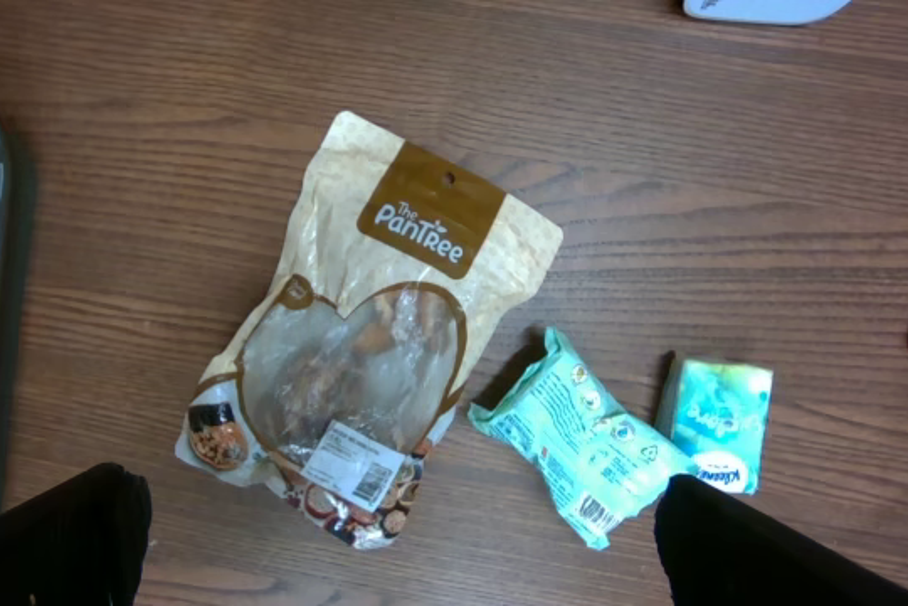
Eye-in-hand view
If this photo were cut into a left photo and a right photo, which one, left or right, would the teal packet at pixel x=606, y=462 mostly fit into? Right.
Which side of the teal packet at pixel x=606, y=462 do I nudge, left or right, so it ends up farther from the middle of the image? Left.
